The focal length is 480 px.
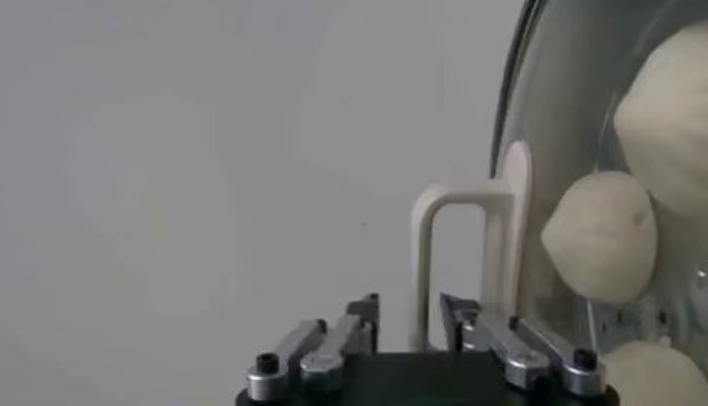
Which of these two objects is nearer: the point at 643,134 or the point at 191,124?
the point at 643,134

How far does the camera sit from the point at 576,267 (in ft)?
0.856

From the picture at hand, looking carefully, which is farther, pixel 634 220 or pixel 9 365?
pixel 9 365

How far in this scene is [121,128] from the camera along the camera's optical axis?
1.785ft

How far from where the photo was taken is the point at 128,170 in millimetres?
555

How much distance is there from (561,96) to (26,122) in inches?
21.96

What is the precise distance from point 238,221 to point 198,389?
0.754 ft

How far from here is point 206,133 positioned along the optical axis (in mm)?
538

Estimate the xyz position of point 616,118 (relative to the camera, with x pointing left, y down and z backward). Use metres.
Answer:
(-0.117, -0.038, -0.204)

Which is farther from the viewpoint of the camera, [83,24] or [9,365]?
[9,365]

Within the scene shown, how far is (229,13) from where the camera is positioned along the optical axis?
50.5cm

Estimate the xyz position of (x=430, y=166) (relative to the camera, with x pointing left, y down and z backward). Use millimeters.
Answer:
(-86, -40, -526)

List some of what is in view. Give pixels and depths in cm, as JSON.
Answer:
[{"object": "baozi", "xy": [600, 237], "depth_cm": 24.9}]

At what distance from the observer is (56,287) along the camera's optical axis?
0.595 meters

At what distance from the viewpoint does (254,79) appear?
0.520 meters

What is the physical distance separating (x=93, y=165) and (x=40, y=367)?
0.904 feet

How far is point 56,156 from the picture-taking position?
557mm

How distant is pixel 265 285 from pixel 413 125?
0.255 m
